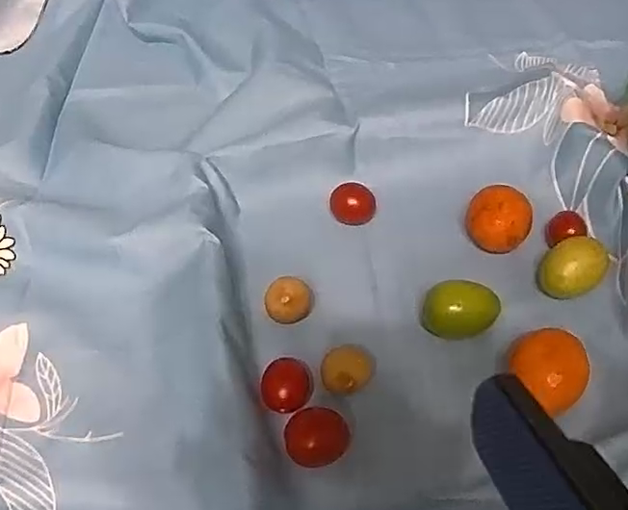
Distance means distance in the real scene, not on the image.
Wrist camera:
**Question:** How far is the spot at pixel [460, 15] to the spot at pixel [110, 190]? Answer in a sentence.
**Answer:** It comes to 37cm.

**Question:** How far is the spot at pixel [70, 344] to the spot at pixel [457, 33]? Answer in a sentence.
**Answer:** It comes to 42cm.

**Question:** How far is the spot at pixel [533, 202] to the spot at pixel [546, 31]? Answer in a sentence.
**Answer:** It comes to 22cm.

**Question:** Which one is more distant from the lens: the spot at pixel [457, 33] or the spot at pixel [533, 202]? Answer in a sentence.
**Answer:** The spot at pixel [457, 33], it's more distant.

